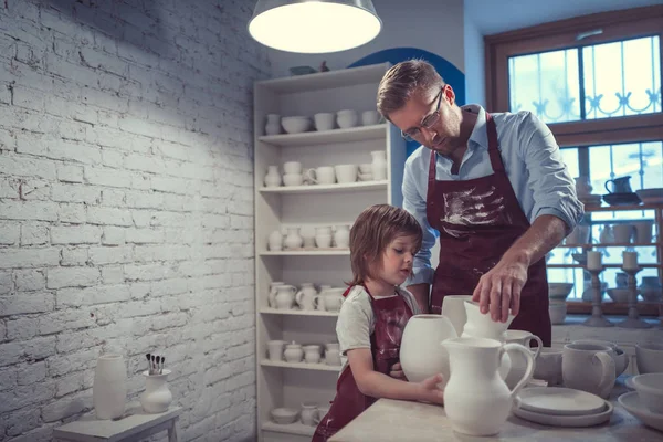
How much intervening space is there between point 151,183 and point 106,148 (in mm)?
339

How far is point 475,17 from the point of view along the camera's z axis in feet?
11.9

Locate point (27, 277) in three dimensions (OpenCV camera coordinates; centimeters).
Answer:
(-124, 23, 219)

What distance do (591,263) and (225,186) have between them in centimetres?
230

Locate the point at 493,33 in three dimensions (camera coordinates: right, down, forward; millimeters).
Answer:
(1169, -1352, 3893)

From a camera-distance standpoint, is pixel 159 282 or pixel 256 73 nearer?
pixel 159 282

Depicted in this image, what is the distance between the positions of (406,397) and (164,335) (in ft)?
6.91

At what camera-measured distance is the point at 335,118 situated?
11.9 ft

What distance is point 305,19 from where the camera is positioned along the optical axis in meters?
2.05

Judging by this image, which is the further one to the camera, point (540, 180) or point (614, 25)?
point (614, 25)

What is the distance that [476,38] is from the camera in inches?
149

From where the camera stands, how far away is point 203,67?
10.9 ft

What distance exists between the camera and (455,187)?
1.87 meters

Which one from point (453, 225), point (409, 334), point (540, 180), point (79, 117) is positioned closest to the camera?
point (409, 334)

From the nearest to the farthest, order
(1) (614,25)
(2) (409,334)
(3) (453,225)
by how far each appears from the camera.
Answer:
(2) (409,334) → (3) (453,225) → (1) (614,25)

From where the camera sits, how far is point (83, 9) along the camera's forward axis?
2.50 m

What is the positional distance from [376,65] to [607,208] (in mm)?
1675

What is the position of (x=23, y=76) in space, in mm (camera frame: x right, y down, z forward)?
(-1262, -591, 2211)

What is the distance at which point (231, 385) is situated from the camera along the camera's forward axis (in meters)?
3.43

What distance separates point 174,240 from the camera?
2.99 metres

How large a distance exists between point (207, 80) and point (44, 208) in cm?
143

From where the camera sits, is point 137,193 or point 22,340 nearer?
point 22,340

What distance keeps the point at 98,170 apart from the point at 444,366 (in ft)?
6.65
